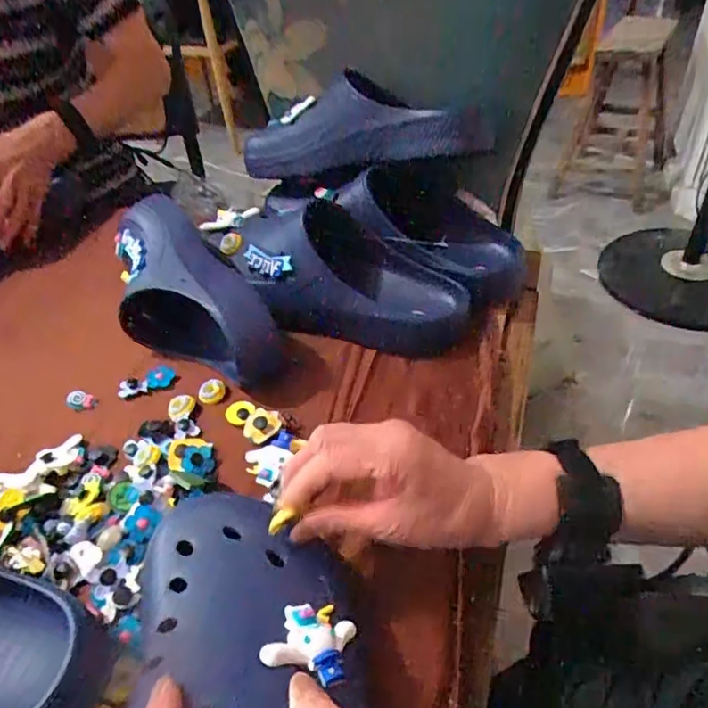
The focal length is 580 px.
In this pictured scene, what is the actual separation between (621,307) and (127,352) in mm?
1192

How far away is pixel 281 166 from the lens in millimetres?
615

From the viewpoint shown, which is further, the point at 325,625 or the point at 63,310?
the point at 63,310

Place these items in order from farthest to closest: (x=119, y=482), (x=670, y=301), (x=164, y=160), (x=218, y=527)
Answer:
(x=670, y=301), (x=164, y=160), (x=119, y=482), (x=218, y=527)

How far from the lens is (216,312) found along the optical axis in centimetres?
49.3

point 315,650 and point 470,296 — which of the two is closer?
point 315,650

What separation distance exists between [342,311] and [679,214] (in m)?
1.412

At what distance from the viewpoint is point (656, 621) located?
32.7 cm

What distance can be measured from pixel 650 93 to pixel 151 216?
181.8 cm

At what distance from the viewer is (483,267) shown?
1.847ft

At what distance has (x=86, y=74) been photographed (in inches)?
36.06

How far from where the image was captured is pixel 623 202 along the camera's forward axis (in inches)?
64.72

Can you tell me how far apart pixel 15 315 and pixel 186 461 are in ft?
0.996

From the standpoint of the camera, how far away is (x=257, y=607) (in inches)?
12.87

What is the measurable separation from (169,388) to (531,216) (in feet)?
4.415

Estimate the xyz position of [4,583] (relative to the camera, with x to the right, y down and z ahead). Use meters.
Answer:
(-0.203, 0.133, 0.337)

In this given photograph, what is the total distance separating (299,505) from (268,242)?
0.995ft

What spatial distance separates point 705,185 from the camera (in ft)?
5.392

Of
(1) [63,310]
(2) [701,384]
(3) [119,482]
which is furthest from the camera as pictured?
(2) [701,384]

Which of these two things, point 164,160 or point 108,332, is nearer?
point 108,332

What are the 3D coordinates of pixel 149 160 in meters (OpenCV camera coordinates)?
(-0.366, -0.345, 1.040)

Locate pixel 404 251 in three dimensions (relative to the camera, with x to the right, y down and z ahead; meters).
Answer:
(0.048, -0.098, 0.555)

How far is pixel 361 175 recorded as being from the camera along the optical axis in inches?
22.76
